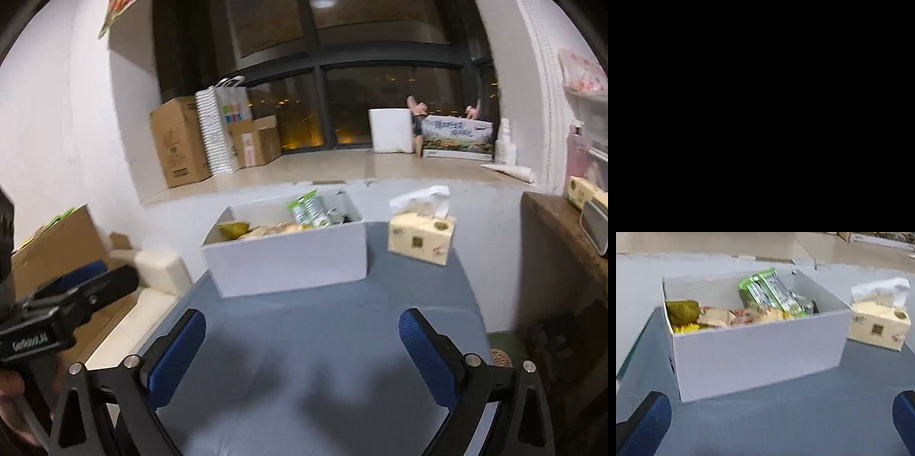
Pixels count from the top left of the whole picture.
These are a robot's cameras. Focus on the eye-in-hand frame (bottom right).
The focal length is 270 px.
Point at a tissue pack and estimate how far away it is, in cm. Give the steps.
Position in the image: (879, 318)
Edge pixels: (877, 347), (882, 279)
Apparent size = √((882 - 877)² + (347 - 279)²) = 68 px
Physical size ≈ 14.5 cm
Distance from the camera = focal length × physical size / apparent size = 270 × 14.5 / 68 = 57.6 cm
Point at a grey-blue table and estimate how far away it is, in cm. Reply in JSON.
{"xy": [789, 449], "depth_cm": 31.8}
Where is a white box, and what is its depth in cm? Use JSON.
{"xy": [761, 351], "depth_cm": 37.9}
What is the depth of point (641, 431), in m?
0.083
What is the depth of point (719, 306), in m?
0.534
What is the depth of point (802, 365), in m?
0.437
